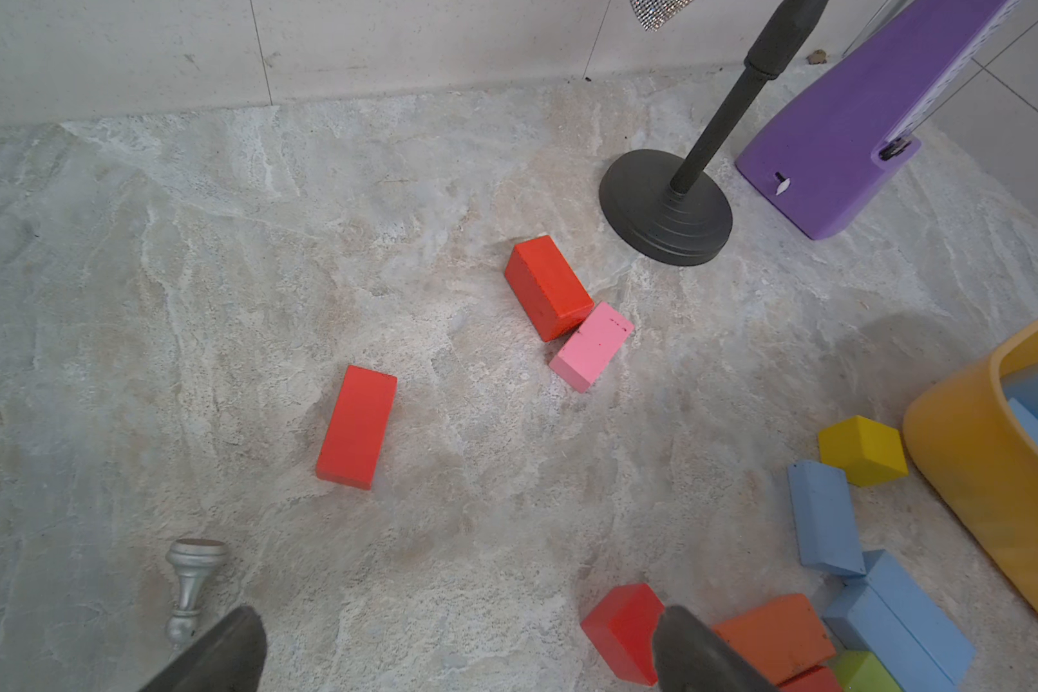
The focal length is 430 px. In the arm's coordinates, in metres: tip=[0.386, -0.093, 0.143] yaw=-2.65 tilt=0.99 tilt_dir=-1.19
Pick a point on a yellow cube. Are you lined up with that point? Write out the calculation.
Yellow cube: pixel (859, 444)
Going straight down, the gripper lands at: (417, 626)
Gap right in the image ≈ 0.260 m
Gap up in the image ≈ 0.089 m
Image right, in the arm's axes = (cos(yaw), sin(yaw)) = (cos(-2.65), sin(-2.65)) = (-0.882, -0.472)
Image up, in the arm's axes = (-sin(yaw), cos(yaw)) = (0.472, -0.882)
Move = gap right × image right + gap up × image up = 0.260 × (-0.882, -0.472) + 0.089 × (0.472, -0.882) = (-0.187, -0.201) m
Goal = tip + move = (0.386, -0.093) + (-0.187, -0.201) = (0.199, -0.294) m
Distance to move = √((-0.187)² + (-0.201)²) = 0.275 m
Lined up (within 0.02 m)? 0.275 ≥ 0.02, so no
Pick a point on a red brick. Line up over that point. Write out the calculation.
Red brick: pixel (365, 398)
Going straight down, the gripper lands at: (417, 626)
Gap right in the image ≈ -0.034 m
Gap up in the image ≈ 0.100 m
Image right, in the arm's axes = (cos(yaw), sin(yaw)) = (cos(-2.65), sin(-2.65)) = (-0.882, -0.472)
Image up, in the arm's axes = (-sin(yaw), cos(yaw)) = (0.472, -0.882)
Move = gap right × image right + gap up × image up = -0.034 × (-0.882, -0.472) + 0.100 × (0.472, -0.882) = (0.077, -0.072) m
Goal = tip + move = (0.386, -0.093) + (0.077, -0.072) = (0.463, -0.165) m
Distance to move = √(0.077² + (-0.072)²) = 0.105 m
Lined up before the move (within 0.02 m)? 0.105 ≥ 0.02, so no
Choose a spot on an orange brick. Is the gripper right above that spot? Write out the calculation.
Orange brick: pixel (777, 635)
Going straight down, the gripper lands at: (417, 626)
Gap right in the image ≈ 0.179 m
Gap up in the image ≈ -0.004 m
Image right, in the arm's axes = (cos(yaw), sin(yaw)) = (cos(-2.65), sin(-2.65)) = (-0.882, -0.472)
Image up, in the arm's axes = (-sin(yaw), cos(yaw)) = (0.472, -0.882)
Move = gap right × image right + gap up × image up = 0.179 × (-0.882, -0.472) + (-0.004) × (0.472, -0.882) = (-0.160, -0.081) m
Goal = tip + move = (0.386, -0.093) + (-0.160, -0.081) = (0.226, -0.174) m
Distance to move = √((-0.160)² + (-0.081)²) = 0.179 m
Lined up (within 0.02 m)? 0.179 ≥ 0.02, so no
